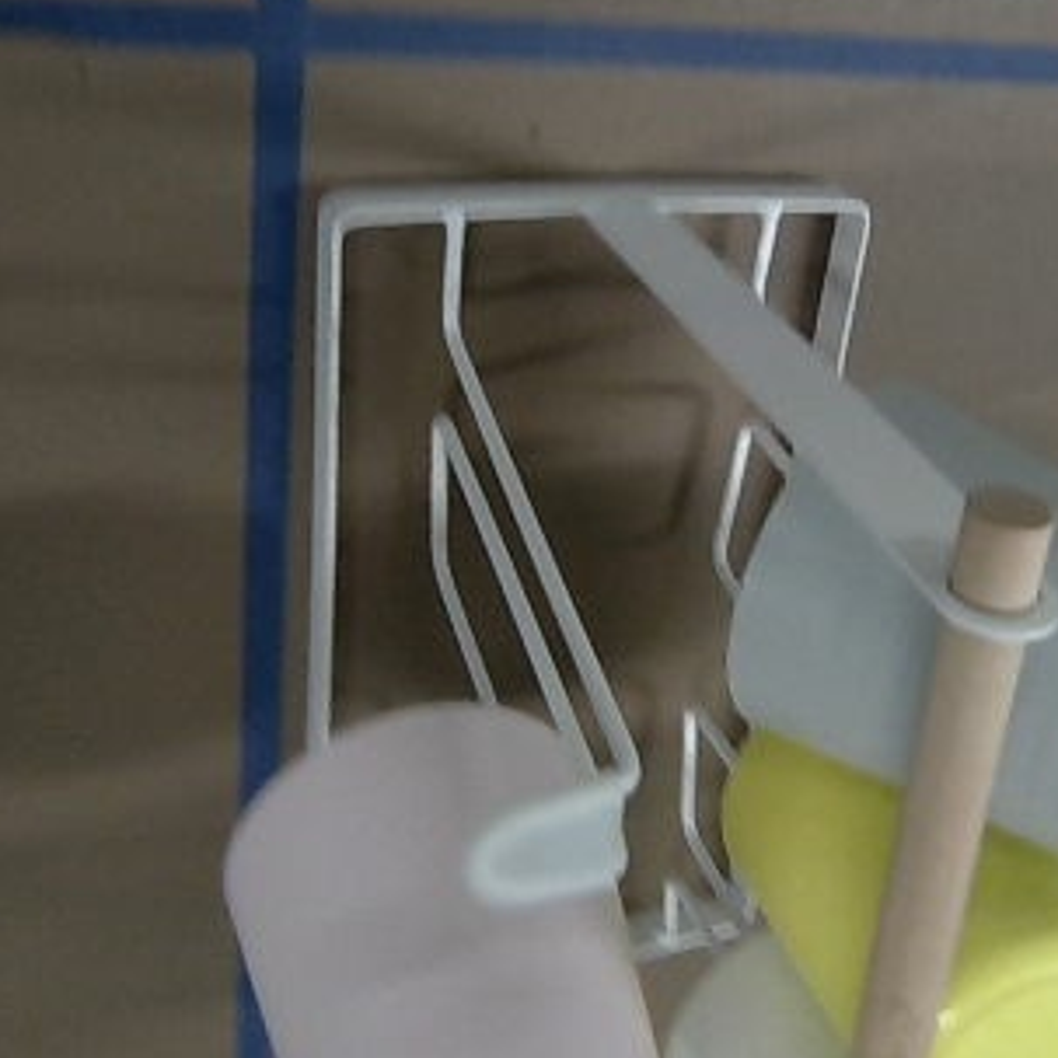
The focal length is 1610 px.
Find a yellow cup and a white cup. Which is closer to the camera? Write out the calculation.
Yellow cup: pixel (1049, 1000), depth ~ 30.1 cm
White cup: pixel (459, 1035), depth ~ 25.6 cm
Compare the depths: 25.6 < 30.1
Closer: white cup
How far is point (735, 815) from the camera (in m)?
0.361
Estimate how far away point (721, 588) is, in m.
0.437
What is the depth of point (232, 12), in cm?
32.4
